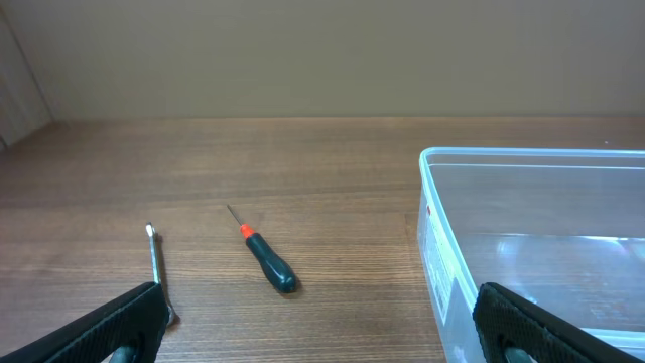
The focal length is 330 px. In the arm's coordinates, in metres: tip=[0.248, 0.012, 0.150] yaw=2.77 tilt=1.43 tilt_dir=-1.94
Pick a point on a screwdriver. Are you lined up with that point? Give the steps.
Screwdriver: pixel (278, 272)
Spot straight below the gripper: below the picture
Offset right in the picture ~ -0.040 m
Offset up in the picture ~ 0.137 m
Picture right, in the arm's axes = (cos(yaw), sin(yaw)) = (cos(2.77), sin(2.77)) = (-0.932, 0.363)
Picture up, in the arm's axes = (-sin(yaw), cos(yaw)) = (-0.363, -0.932)
Move = offset right * picture right + offset up * picture up = -0.040 * (-0.932, 0.363) + 0.137 * (-0.363, -0.932) = (-0.012, -0.142) m
Goal = tip + move = (0.248, 0.012) + (-0.012, -0.142) = (0.236, -0.130) m
Distance to move = sqrt((-0.012)**2 + (-0.142)**2) = 0.143 m
Lined up (within 0.02 m)? 0.143 >= 0.02, so no
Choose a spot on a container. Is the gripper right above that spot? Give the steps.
Container: pixel (531, 212)
Spot straight below the gripper: below the picture
Offset right in the picture ~ 0.211 m
Offset up in the picture ~ 0.194 m
Picture right, in the arm's axes = (cos(yaw), sin(yaw)) = (cos(2.77), sin(2.77)) = (-0.932, 0.363)
Picture up, in the arm's axes = (-sin(yaw), cos(yaw)) = (-0.363, -0.932)
Move = offset right * picture right + offset up * picture up = 0.211 * (-0.932, 0.363) + 0.194 * (-0.363, -0.932) = (-0.267, -0.104) m
Goal = tip + move = (0.248, 0.012) + (-0.267, -0.104) = (-0.019, -0.092) m
Distance to move = sqrt((-0.267)**2 + (-0.104)**2) = 0.287 m
Lined up (within 0.02 m)? 0.287 >= 0.02, so no
